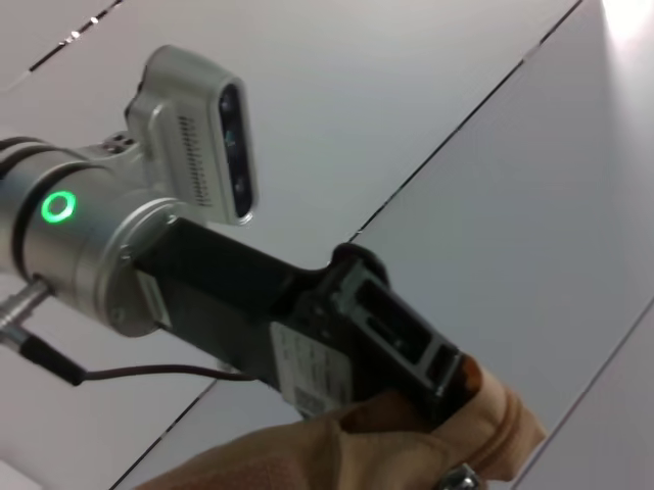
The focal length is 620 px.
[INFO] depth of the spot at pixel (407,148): 73 centimeters
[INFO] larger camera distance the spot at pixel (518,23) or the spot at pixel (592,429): The spot at pixel (518,23)
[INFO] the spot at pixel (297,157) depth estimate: 69 centimeters
